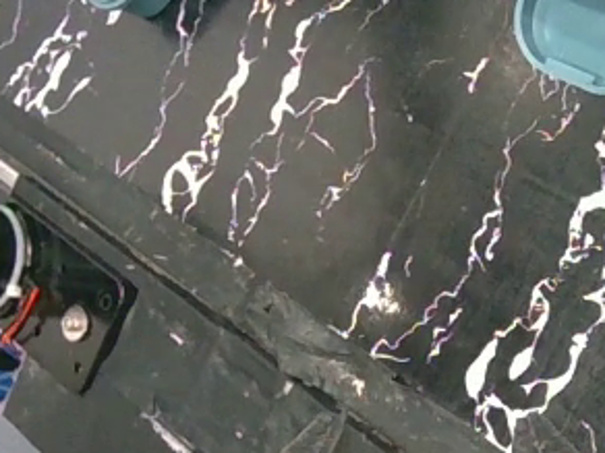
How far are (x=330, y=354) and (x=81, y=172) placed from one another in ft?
0.662

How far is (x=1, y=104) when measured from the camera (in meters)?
0.594

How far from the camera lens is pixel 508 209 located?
1.224 ft

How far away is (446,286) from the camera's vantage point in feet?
1.263

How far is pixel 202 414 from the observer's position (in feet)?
1.514

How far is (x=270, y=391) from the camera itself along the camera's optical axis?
43.9 centimetres

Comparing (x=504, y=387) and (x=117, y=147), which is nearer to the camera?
(x=504, y=387)

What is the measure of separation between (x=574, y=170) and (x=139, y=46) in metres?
0.268

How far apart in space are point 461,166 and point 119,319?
0.216 meters

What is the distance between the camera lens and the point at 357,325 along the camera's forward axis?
410 millimetres

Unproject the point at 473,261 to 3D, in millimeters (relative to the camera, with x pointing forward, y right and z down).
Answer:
(379, 74, 15)

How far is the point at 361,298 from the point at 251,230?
0.244 ft

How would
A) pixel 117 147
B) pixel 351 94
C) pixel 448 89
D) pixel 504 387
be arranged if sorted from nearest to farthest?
pixel 504 387 < pixel 448 89 < pixel 351 94 < pixel 117 147

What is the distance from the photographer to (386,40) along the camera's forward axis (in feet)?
1.389

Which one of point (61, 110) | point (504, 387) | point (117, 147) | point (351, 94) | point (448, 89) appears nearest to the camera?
point (504, 387)

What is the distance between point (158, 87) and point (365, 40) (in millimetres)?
133

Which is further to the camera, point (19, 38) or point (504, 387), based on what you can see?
point (19, 38)

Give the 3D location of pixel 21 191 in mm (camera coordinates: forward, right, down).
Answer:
(571, -164, -19)

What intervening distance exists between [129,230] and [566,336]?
26.0 cm

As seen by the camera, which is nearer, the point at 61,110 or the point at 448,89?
the point at 448,89

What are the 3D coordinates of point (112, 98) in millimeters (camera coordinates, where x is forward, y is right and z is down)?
(531, -103, -70)

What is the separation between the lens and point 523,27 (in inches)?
10.30

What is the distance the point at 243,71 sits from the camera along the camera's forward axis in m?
0.474
